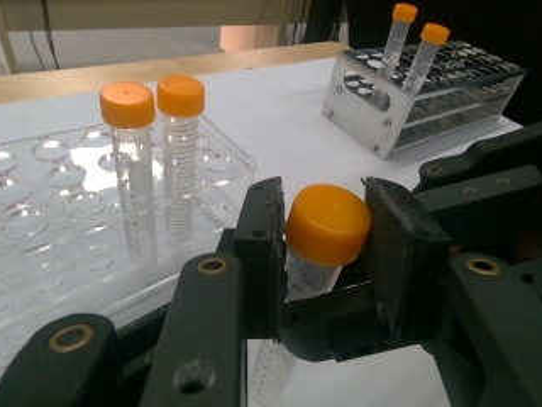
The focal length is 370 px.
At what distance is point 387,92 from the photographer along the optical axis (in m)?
0.35

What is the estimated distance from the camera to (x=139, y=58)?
203.8cm

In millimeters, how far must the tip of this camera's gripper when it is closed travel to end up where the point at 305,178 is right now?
219

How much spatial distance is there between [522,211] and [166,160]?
150mm

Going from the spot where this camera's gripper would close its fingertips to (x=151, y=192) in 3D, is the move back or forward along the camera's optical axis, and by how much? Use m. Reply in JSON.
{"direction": "forward", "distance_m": 0.072}

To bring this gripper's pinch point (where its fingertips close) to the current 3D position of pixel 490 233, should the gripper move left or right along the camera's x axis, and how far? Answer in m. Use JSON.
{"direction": "right", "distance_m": 0.056}

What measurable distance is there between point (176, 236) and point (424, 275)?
0.17 m

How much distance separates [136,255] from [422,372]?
0.575ft

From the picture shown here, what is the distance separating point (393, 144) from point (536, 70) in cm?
86.3

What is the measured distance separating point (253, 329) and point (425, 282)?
0.04 meters

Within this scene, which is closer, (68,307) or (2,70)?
(68,307)

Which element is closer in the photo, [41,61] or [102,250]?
[102,250]

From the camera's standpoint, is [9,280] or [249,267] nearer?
[249,267]

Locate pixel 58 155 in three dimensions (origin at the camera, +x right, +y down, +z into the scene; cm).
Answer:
(-11.1, -2.5, 19.4)

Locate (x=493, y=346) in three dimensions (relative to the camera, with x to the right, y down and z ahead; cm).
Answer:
(3.2, 2.0, 5.1)

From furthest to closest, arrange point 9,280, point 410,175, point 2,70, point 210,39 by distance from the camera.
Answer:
point 210,39, point 2,70, point 410,175, point 9,280

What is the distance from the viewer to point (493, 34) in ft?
3.29

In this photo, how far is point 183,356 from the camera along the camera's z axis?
5.1 cm

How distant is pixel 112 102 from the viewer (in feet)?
0.48

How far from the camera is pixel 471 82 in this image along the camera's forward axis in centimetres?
38.0

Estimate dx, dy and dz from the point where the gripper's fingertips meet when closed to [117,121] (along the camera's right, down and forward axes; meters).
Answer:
(-0.076, -0.039, 0.037)

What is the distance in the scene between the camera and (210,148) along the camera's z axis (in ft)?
0.72

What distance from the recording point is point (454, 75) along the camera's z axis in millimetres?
382

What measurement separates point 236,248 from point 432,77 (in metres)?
0.37

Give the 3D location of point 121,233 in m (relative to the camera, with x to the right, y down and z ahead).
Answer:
(-0.081, 0.016, 0.201)

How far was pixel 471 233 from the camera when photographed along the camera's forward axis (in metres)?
0.12

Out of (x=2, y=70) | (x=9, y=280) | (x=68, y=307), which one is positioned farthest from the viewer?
(x=2, y=70)
